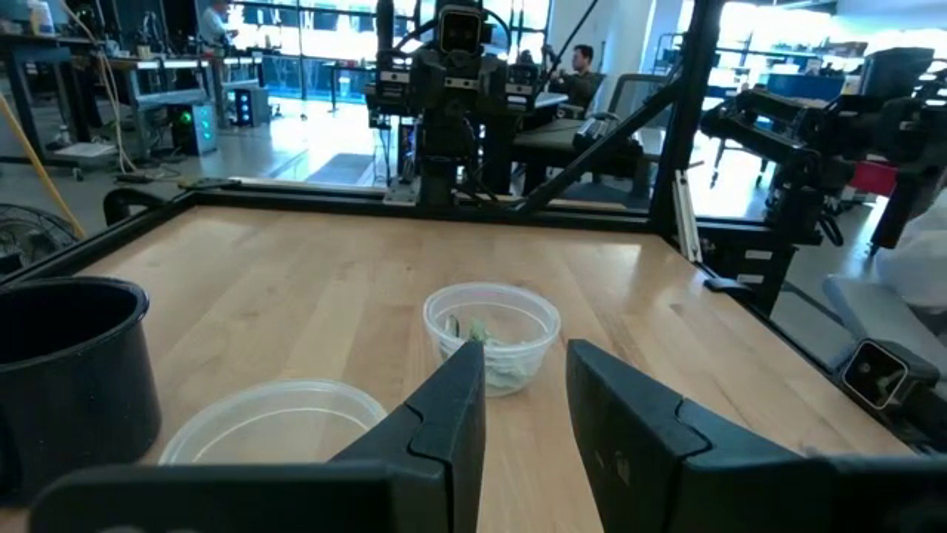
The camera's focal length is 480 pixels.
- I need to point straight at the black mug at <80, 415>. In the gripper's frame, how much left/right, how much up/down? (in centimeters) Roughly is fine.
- Left: 22 centimeters and down: 10 centimeters
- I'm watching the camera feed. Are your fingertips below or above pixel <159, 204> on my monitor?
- Below
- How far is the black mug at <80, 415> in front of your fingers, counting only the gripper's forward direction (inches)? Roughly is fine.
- 4 inches
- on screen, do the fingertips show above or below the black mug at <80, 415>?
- Above
